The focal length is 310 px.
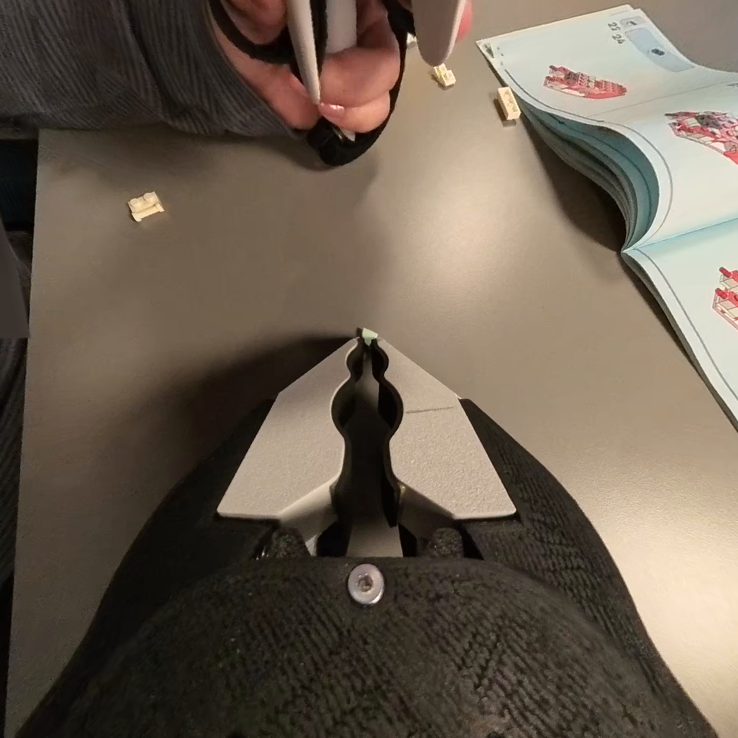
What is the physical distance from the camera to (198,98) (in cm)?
16.6

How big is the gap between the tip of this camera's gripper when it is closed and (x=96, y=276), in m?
0.153

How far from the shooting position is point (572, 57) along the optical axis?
21.5 centimetres

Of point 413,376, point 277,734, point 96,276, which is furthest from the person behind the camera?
point 96,276

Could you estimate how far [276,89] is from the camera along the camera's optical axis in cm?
15.2

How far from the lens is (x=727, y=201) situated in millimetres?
154

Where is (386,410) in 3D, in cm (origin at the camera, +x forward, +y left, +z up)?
(10.7, -0.6, -1.4)

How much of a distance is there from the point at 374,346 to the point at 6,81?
0.254 meters

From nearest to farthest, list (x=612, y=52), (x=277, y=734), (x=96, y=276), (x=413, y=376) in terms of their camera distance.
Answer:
(x=277, y=734), (x=413, y=376), (x=96, y=276), (x=612, y=52)

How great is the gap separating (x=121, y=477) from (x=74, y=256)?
12.8 centimetres

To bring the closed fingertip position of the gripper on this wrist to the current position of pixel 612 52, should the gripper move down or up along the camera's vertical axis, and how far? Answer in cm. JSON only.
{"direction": "up", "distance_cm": 20.7}

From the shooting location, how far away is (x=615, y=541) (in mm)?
128

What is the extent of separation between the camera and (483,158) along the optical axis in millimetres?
190

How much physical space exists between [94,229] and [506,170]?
9.62 inches

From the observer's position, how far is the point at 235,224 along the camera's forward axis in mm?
178

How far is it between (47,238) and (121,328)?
7.9 centimetres

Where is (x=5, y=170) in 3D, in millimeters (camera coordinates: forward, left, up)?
(217, 254, 139)

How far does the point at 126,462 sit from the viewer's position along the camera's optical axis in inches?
5.52

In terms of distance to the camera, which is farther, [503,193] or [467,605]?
[503,193]

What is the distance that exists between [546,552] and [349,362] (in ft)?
0.265

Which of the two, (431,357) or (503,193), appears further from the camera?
(503,193)

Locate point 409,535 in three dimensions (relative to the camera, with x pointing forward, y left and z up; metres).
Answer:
(0.130, -0.017, -0.070)

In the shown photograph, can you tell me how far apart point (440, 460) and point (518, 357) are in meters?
0.099

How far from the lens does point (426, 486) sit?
0.070 metres

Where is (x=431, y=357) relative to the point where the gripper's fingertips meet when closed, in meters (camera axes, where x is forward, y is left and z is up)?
(0.000, -0.031, -0.008)

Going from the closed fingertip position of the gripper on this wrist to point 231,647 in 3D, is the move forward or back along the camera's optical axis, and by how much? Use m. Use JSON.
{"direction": "back", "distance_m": 0.110}

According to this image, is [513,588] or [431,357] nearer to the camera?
[513,588]
